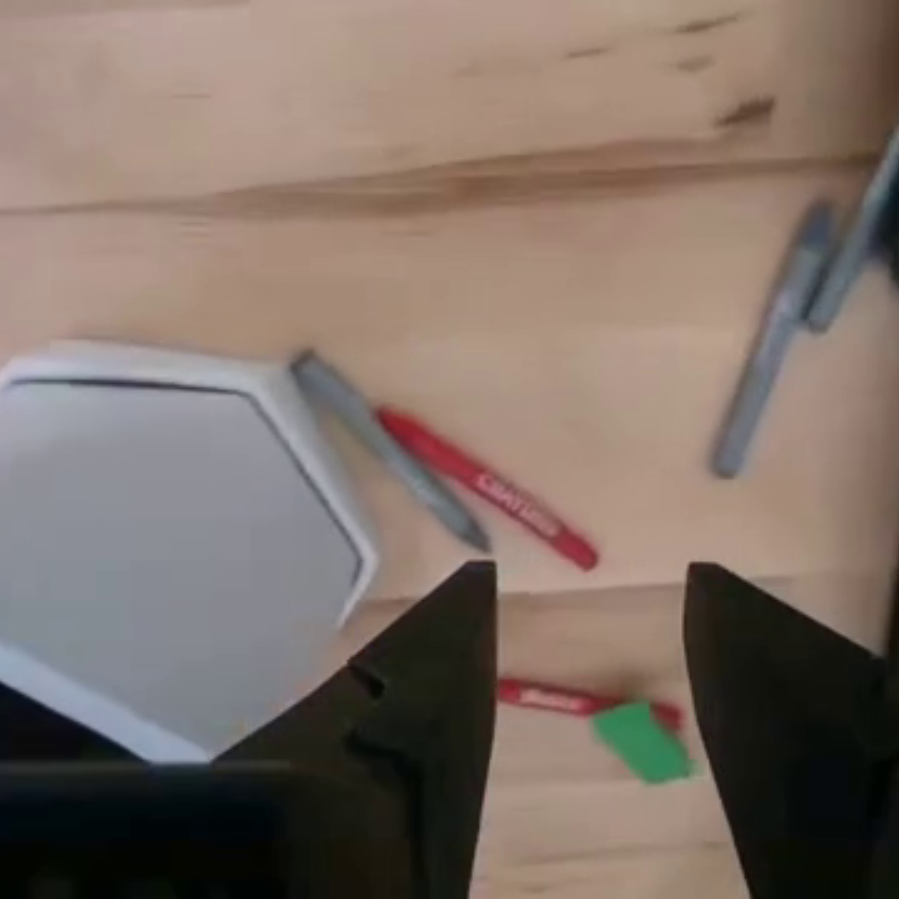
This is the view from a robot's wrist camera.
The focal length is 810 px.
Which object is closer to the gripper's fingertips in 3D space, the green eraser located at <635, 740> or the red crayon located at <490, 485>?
the red crayon
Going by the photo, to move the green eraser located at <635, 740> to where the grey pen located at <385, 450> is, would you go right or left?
left
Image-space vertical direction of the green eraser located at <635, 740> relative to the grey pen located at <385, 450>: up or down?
down
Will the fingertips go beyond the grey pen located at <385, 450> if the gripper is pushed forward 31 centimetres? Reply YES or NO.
YES
